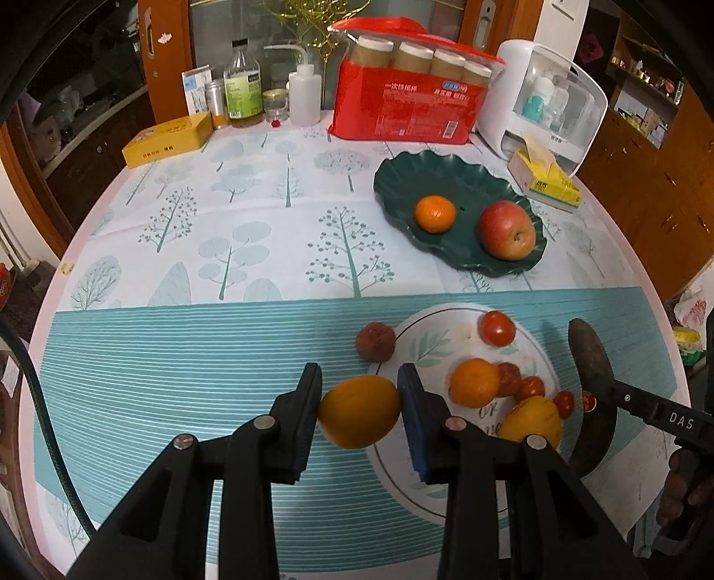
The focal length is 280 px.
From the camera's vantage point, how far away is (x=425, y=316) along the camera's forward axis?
24.8 centimetres

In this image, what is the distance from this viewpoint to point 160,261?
25.4cm

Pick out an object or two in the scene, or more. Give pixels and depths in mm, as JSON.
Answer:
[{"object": "round yellow-orange fruit", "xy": [359, 411], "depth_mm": 99}, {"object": "tomato", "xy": [497, 328], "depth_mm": 220}, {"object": "brownish-red fruit", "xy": [375, 341], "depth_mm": 202}, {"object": "yellow fruit", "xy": [533, 421], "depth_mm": 156}, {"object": "green scalloped dish", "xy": [450, 179], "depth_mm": 374}, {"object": "white plate", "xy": [541, 353], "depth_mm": 237}]

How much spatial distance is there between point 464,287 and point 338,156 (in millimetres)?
283

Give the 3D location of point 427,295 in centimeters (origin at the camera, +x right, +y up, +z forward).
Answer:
(7.0, 0.7, 26.1)

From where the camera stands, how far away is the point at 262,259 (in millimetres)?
265

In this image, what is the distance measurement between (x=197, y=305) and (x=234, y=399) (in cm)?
10.0

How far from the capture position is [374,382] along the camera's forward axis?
10.8 cm

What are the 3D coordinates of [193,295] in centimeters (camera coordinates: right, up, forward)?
(-15.9, 0.7, 23.6)

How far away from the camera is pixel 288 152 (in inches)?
15.23

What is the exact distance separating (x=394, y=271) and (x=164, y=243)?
0.27 meters

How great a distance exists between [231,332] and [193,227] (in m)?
0.16

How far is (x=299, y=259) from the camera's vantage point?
0.884ft

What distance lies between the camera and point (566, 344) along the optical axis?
24.5 centimetres

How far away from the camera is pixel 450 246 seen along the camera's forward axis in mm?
288

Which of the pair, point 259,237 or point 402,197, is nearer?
point 259,237

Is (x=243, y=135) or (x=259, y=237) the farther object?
(x=243, y=135)

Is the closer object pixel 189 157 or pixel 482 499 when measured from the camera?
pixel 482 499
